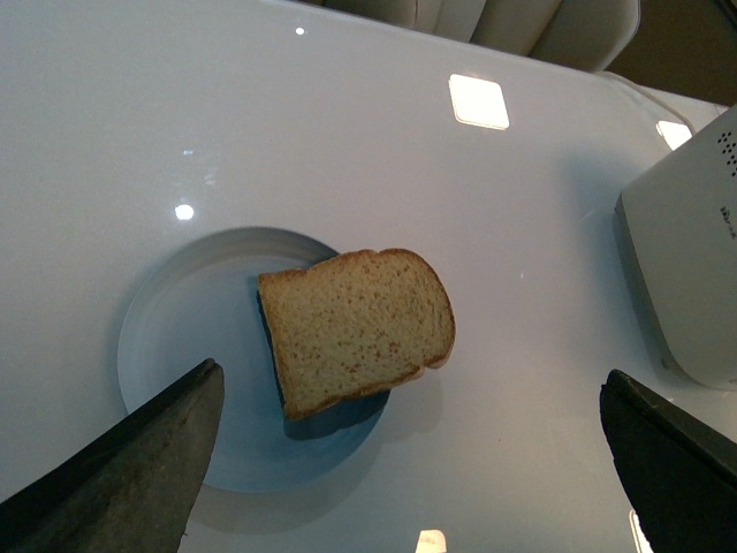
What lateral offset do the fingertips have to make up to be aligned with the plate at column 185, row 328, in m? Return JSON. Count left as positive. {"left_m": 0.143}
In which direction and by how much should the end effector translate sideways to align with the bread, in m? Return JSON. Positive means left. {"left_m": 0.018}
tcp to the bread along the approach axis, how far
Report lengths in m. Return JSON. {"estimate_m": 0.205}
